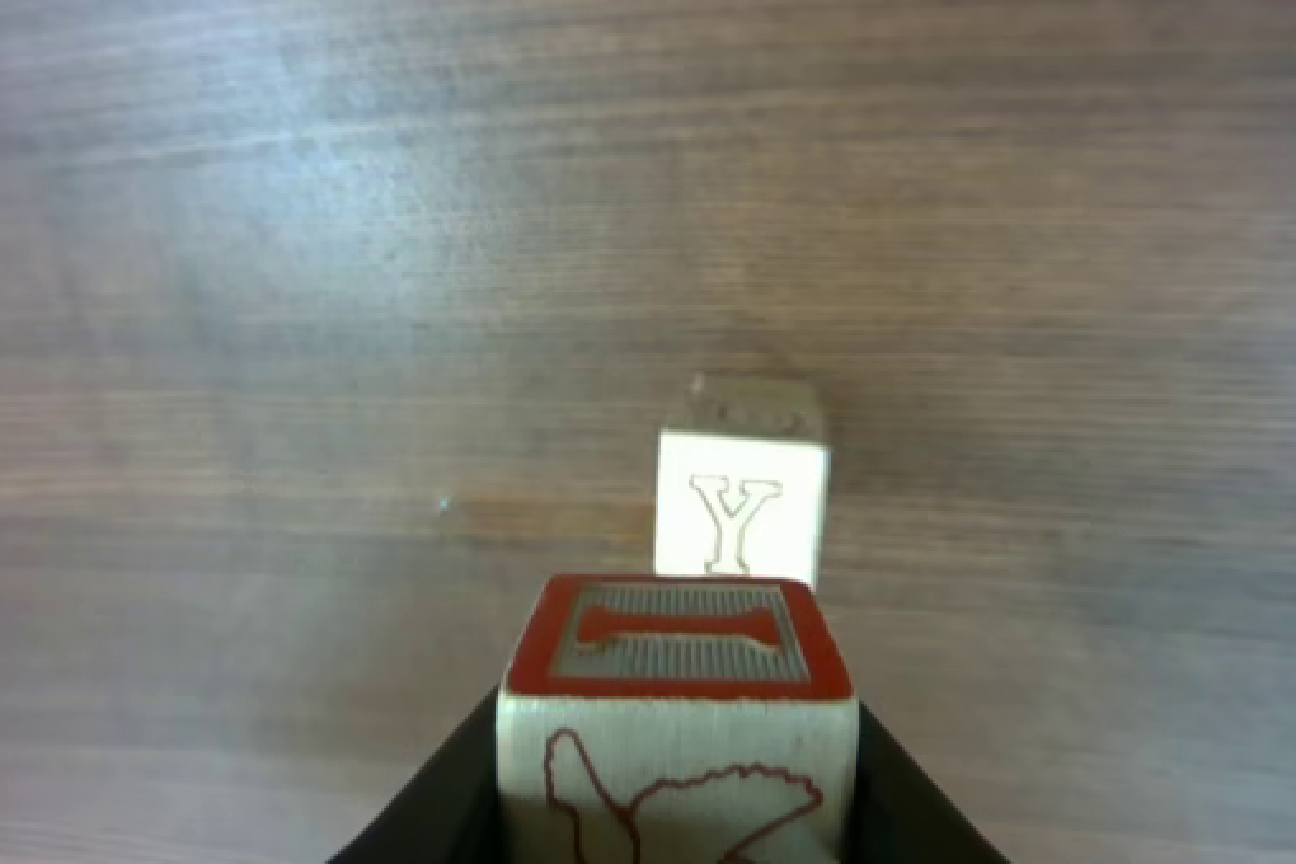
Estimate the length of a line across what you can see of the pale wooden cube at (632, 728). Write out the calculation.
Physical size ≈ 3.2 cm
Opposite edges: (496, 728), (857, 728)
Size in the image = 857 - 496 = 361 px
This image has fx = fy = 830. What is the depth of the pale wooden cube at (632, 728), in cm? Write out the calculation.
Distance from the camera = focal length · physical size / size in the image = 830 · 3.2 / 361 = 7.4 cm
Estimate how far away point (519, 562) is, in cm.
23.4
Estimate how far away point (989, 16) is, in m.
0.182
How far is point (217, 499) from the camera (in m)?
0.243
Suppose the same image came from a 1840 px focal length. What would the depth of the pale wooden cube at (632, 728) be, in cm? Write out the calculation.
Distance from the camera = focal length · physical size / size in the image = 1840 · 3.2 / 361 = 16.3 cm
